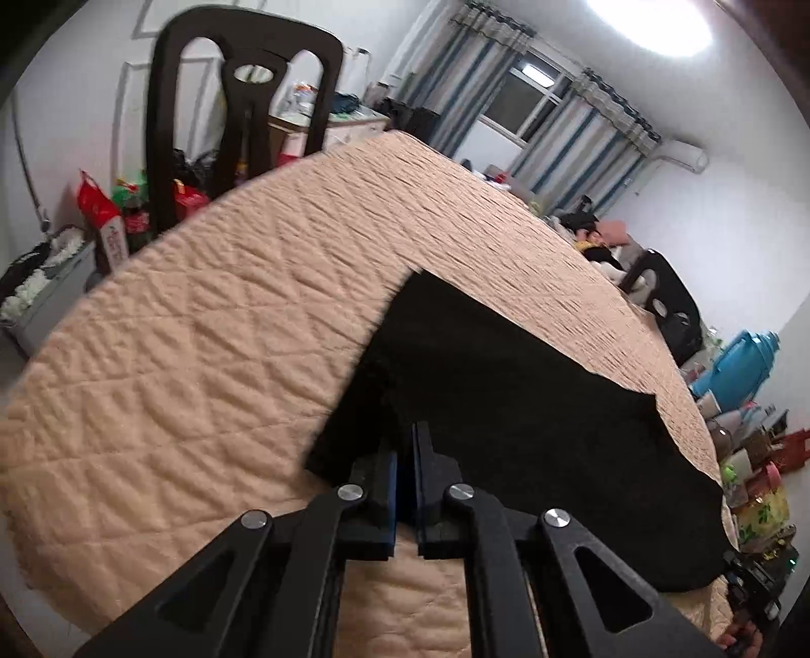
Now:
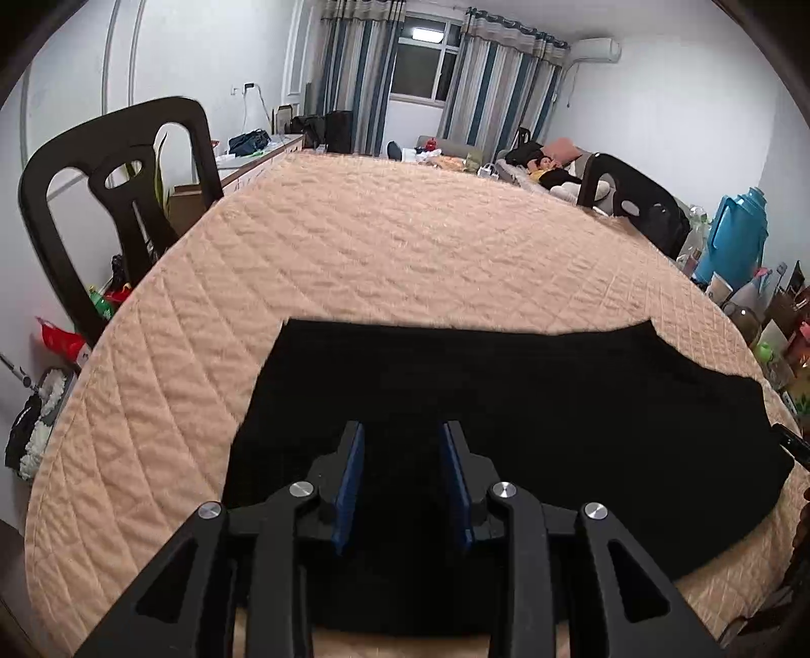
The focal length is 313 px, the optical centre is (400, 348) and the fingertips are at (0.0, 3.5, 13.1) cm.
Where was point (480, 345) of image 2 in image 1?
[536, 354]
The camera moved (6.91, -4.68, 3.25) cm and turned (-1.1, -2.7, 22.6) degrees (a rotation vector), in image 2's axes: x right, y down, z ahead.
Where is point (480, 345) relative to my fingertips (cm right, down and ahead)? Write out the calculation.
Same point in image 1: (536, 354)
Lens distortion: too large to triangulate
Depth by eye: about 19.6 cm
Right of the camera: about 5.2 cm
Down from the camera: about -0.2 cm
Offset = (right, down, depth) - fingertips = (5.2, -0.2, 19.6) - (0.0, 3.5, 13.1) = (5.2, -3.7, 6.5) cm
Between the fingers? no
